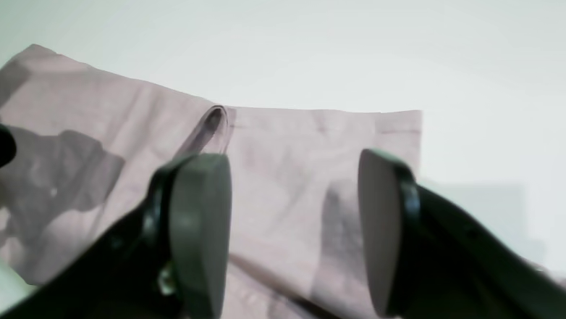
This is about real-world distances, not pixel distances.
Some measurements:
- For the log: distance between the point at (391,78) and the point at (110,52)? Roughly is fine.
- 0.21 meters
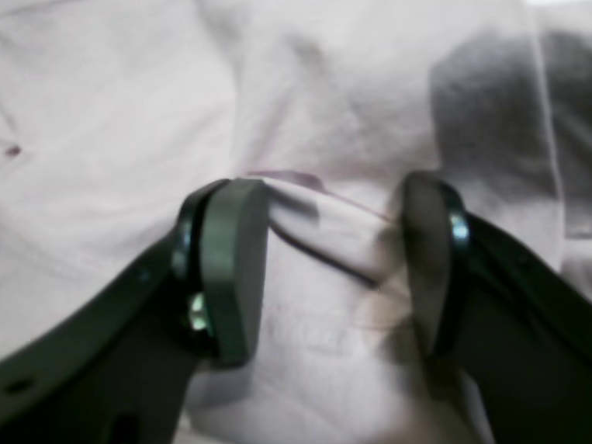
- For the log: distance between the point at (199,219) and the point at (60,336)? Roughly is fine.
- 0.03 meters
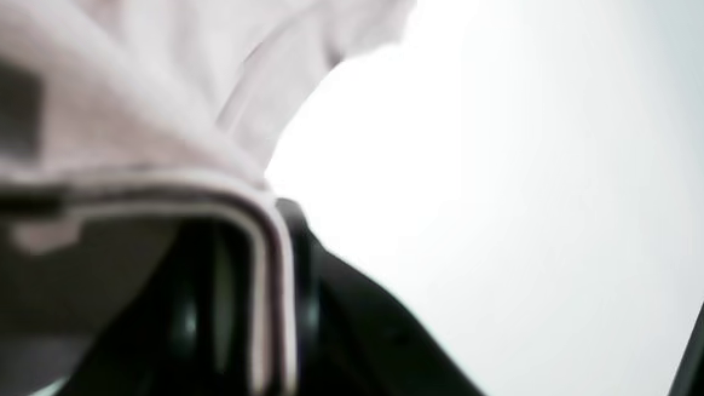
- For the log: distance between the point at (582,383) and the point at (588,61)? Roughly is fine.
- 0.21 meters
